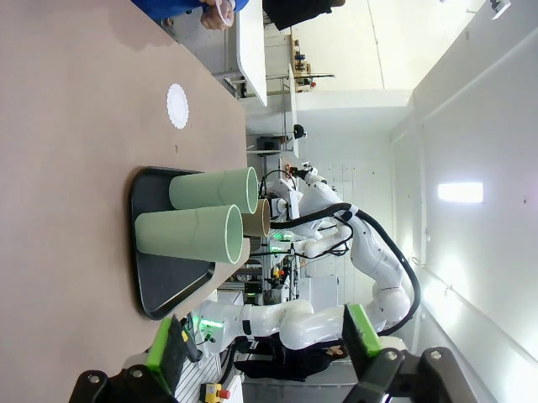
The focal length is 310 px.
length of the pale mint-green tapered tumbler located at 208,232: 16.9 centimeters.
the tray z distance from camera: 53.3 centimeters.
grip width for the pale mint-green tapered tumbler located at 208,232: 7.0 centimeters.
